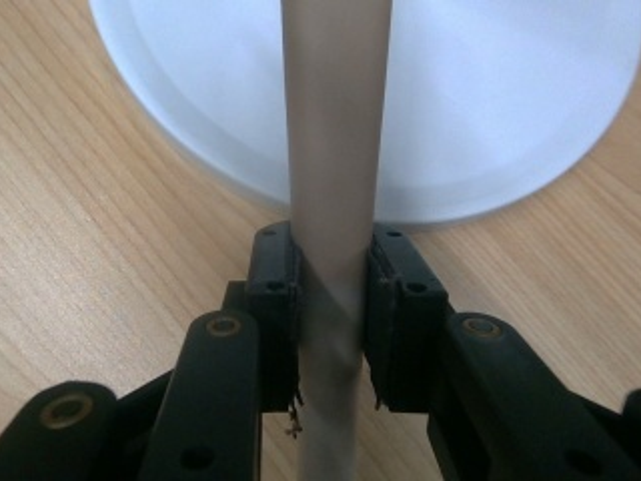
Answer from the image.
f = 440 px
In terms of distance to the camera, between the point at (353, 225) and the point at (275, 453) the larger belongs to the point at (275, 453).
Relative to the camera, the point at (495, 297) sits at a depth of 15 centimetres.
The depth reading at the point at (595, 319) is 16 centimetres.
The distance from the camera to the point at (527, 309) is 16 centimetres.
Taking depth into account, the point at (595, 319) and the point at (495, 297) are 4 centimetres apart.
